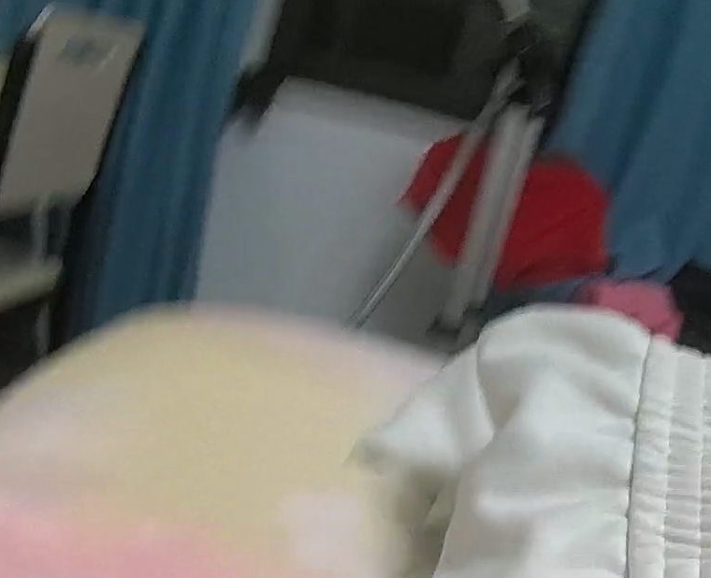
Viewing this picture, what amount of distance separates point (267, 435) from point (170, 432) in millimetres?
71

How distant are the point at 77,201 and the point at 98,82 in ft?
0.995

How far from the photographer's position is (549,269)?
4.553ft

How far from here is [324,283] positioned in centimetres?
190.2

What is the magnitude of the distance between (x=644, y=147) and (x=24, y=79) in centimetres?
132.5

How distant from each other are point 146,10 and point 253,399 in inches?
63.59

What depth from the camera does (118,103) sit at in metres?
1.428

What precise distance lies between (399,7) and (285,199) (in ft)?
2.060

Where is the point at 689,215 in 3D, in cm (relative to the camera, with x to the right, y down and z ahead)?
(80.1, -21.5, 156.4)

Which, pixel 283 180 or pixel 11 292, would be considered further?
pixel 283 180

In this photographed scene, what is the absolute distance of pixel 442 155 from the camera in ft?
4.870

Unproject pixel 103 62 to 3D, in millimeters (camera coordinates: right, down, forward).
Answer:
(-499, -487, 1317)

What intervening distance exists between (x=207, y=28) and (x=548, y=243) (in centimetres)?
103.1

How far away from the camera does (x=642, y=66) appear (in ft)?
5.047

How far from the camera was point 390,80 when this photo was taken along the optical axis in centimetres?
185.1

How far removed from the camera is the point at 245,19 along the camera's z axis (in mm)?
1738

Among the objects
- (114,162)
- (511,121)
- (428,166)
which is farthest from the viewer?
(114,162)

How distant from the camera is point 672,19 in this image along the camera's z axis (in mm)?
1490

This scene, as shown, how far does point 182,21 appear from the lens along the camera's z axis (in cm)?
175.5

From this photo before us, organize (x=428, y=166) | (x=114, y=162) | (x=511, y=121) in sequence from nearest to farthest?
(x=511, y=121) < (x=428, y=166) < (x=114, y=162)

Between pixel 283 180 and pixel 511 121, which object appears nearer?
pixel 511 121

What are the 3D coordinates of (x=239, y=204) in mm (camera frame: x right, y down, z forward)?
(-316, -242, 1922)

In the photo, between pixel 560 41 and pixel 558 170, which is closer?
pixel 558 170
